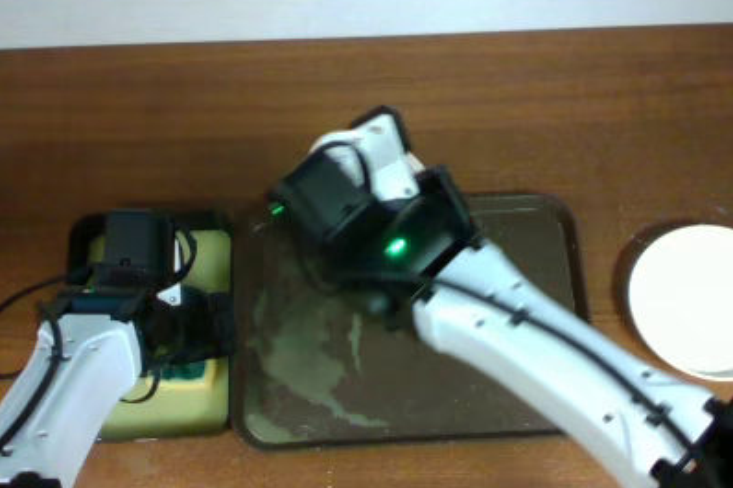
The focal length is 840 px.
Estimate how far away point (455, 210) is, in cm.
68.2
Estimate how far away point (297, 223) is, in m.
0.604
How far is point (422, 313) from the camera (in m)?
0.521
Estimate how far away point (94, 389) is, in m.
0.554
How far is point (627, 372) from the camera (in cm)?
47.2
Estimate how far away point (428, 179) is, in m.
0.676
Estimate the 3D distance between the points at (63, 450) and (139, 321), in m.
0.144
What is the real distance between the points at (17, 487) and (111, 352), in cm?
14.8
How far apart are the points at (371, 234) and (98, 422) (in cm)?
22.4
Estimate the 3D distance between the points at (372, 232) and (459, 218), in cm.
11.6
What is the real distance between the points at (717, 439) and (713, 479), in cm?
2.4
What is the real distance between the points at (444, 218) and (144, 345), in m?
0.254
